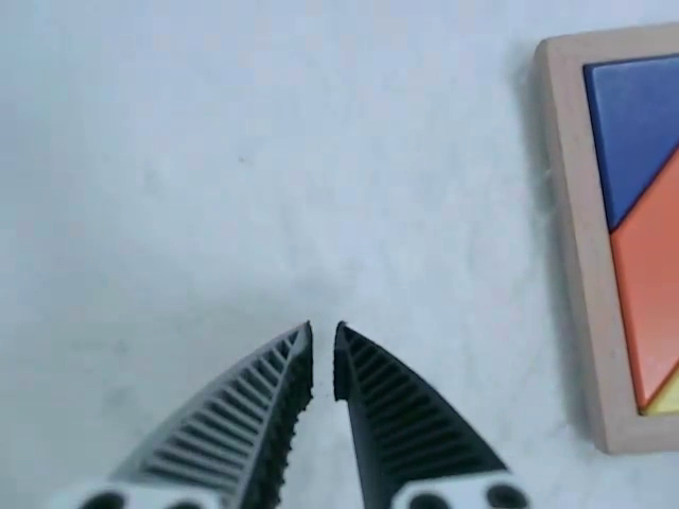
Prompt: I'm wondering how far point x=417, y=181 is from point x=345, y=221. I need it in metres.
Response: 0.025 m

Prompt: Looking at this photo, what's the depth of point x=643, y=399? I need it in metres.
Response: 0.130 m

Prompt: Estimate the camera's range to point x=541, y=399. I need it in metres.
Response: 0.142 m

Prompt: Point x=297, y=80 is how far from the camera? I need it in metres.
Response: 0.150 m

